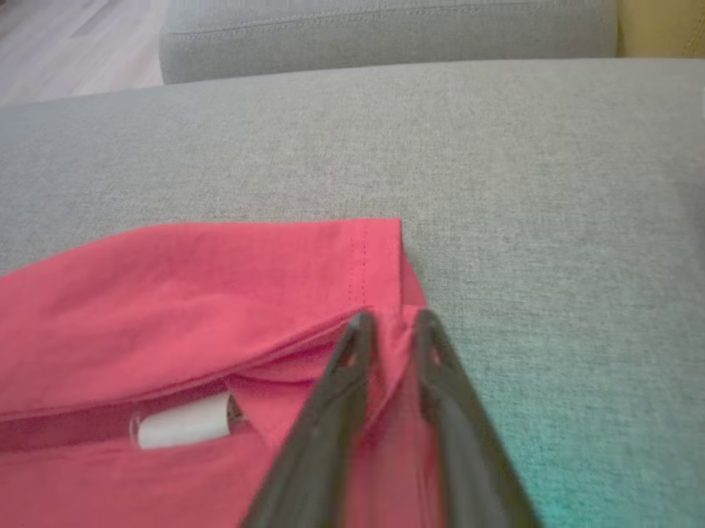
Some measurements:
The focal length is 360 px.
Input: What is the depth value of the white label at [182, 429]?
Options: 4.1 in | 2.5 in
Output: 4.1 in
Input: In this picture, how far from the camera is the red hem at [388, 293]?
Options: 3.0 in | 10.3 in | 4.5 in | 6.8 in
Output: 4.5 in
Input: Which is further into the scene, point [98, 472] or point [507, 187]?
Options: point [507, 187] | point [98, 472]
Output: point [507, 187]
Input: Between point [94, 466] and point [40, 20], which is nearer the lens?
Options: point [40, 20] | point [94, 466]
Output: point [94, 466]
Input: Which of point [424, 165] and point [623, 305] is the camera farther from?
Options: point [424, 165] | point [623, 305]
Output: point [424, 165]
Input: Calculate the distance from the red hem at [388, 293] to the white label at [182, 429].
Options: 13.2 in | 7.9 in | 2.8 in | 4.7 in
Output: 2.8 in
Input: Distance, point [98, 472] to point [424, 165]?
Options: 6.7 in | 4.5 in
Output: 6.7 in
